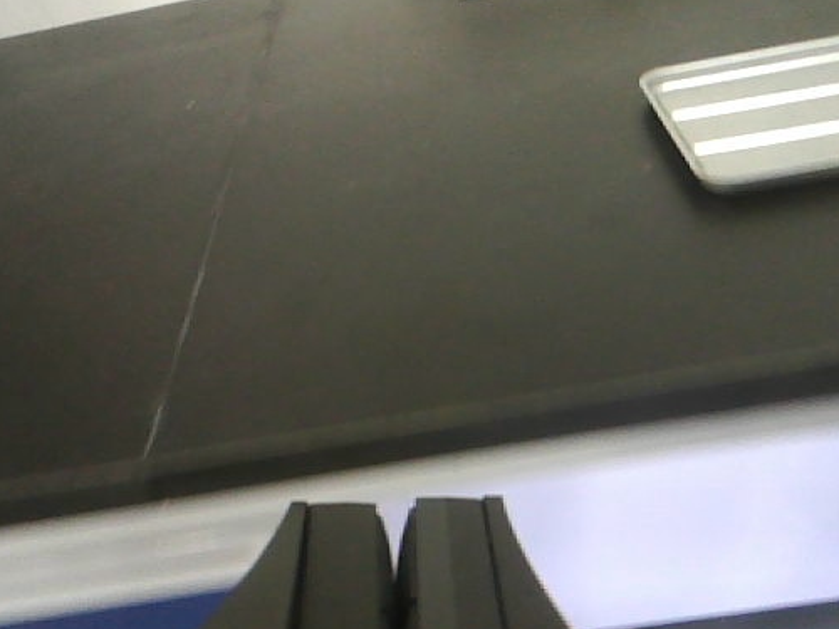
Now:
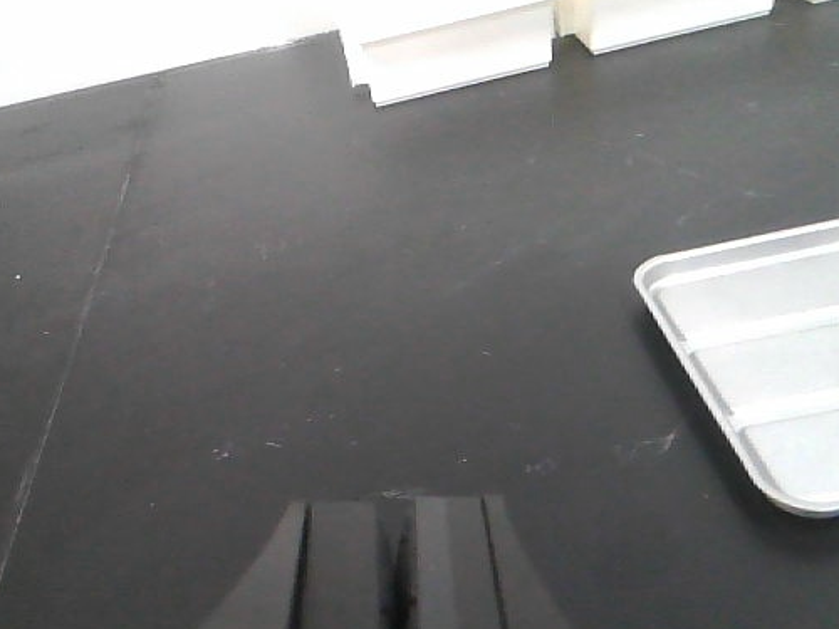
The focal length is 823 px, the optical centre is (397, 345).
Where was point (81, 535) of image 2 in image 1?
[262, 226]
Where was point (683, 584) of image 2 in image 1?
[643, 227]
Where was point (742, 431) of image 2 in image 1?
[699, 157]
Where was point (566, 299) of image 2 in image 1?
[593, 103]
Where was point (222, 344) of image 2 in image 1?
[347, 136]
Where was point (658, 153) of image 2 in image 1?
[676, 19]
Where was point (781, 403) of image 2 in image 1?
[725, 145]
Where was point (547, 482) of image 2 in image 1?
[566, 190]
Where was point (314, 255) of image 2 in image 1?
[412, 88]
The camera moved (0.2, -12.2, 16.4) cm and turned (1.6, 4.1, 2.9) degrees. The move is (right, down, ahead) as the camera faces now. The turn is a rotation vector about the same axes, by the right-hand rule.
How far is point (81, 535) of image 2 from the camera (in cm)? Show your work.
Match in image 1: (262, 226)
Lens distortion: small
Without the rotation = (262, 226) rotated by (-1.6, -4.1, -2.9) degrees = (196, 256)
Disparity in y = 256 - 535 = -279 px
Pixels from centre = 256 - 345 = -89 px
Depth = (focal length * move down - pixels from centre * move ahead) / disparity = (823 * (-12.2) - (-89) * 16.4) / (-279) = (-10040.6 - (-1459.6)) / (-279) = -8581 / (-279) = 30.8 cm
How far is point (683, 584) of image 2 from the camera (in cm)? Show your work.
Match in image 1: (643, 227)
Lens distortion: small
Without the rotation = (643, 227) rotated by (-1.6, -4.1, -2.9) degrees = (574, 242)
Disparity in y = 242 - 584 = -342 px
Pixels from centre = 242 - 345 = -103 px
Depth = (focal length * move down - pixels from centre * move ahead) / disparity = (823 * (-12.2) - (-103) * 16.4) / (-342) = (-10040.6 - (-1689.2)) / (-342) = -8351.4 / (-342) = 24.4 cm
